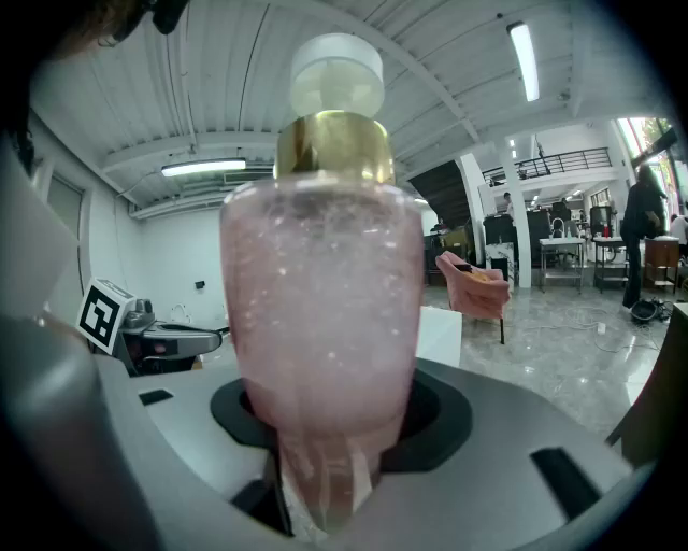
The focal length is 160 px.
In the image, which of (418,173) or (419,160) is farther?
(418,173)

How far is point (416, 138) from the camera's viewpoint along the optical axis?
2366 mm

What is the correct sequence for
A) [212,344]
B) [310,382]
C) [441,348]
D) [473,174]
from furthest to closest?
[473,174] > [441,348] > [212,344] > [310,382]

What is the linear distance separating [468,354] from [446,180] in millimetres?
4098

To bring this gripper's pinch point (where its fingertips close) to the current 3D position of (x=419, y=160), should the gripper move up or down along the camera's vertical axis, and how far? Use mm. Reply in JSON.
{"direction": "up", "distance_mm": 2640}

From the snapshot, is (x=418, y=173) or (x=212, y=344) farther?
(x=418, y=173)

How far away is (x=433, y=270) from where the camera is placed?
133.06 inches

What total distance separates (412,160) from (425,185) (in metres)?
0.903

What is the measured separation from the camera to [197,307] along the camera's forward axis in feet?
8.740

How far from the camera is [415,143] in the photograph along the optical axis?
2.279 m

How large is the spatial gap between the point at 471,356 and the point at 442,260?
947 mm

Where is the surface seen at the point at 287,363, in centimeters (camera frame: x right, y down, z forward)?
(-2.0, 3.2, 5.2)

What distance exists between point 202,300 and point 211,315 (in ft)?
1.187

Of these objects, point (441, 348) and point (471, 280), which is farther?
point (471, 280)

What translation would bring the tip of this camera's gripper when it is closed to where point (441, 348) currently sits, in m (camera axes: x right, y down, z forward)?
(0.616, 0.416, 0.777)

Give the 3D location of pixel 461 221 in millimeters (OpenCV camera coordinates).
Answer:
(3404, -1520, 4006)

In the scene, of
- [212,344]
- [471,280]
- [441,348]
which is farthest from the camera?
[471,280]

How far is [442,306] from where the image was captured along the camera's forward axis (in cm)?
232.5

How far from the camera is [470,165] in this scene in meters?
2.986

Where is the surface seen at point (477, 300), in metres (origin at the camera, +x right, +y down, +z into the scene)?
(1.275, 0.261, 1.289)

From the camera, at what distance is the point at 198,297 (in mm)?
2685

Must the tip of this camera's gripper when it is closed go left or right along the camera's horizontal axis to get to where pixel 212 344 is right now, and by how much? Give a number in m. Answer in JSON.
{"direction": "left", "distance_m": 0.186}

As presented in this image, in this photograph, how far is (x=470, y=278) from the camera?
1.282 metres

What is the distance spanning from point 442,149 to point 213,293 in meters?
5.644

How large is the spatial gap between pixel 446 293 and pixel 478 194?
272.8 cm

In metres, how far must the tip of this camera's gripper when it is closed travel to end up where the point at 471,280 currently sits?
1.659

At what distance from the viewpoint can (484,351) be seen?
1.137 m
